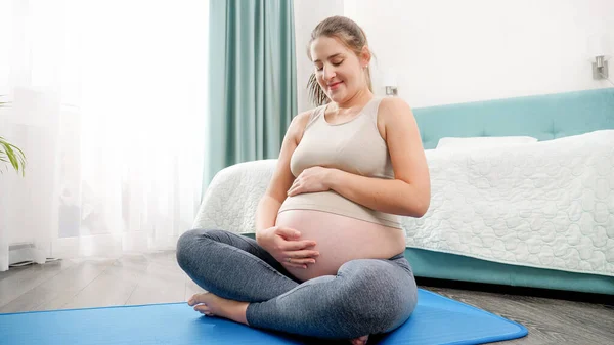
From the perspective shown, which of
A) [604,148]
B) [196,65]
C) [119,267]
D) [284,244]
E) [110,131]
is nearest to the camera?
[284,244]

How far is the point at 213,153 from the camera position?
126 inches

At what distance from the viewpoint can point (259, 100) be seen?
3.57 m

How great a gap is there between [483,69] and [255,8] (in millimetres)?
1880

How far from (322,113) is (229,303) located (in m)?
0.58

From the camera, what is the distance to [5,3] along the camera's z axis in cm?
229

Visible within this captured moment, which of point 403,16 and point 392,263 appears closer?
point 392,263

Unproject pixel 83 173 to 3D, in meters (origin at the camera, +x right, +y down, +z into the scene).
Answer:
(-1.33, 0.01, 2.62)

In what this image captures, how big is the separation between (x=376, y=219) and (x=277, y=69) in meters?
2.94

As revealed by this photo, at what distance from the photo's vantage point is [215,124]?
3.22 metres

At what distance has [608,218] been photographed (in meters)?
1.39

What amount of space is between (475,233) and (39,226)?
217 centimetres

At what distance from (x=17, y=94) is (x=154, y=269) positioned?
1.18 metres

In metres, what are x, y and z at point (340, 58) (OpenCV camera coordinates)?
(0.09, -0.29, 1.14)

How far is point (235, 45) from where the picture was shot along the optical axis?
3432mm

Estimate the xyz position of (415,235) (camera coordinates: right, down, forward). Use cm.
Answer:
(43, 25, 172)

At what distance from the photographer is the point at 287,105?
3.83 meters

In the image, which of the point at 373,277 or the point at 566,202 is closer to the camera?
the point at 373,277

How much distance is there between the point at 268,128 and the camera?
365 centimetres

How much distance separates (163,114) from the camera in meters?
2.96

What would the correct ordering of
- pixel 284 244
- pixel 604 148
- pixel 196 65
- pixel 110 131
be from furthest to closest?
pixel 196 65 → pixel 110 131 → pixel 604 148 → pixel 284 244

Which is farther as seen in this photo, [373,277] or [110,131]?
[110,131]

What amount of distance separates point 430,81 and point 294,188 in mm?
2555
